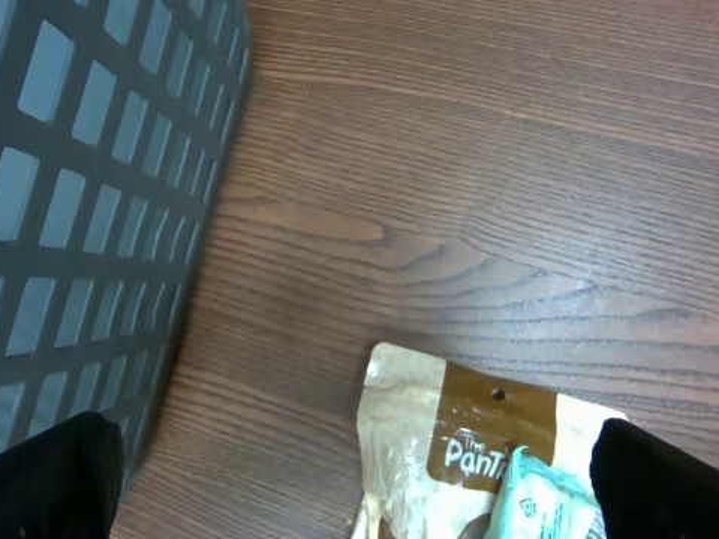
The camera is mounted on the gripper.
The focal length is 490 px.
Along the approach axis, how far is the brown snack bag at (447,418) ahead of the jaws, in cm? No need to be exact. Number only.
14
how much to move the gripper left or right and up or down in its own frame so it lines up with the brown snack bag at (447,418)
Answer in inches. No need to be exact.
right by 2, down by 5
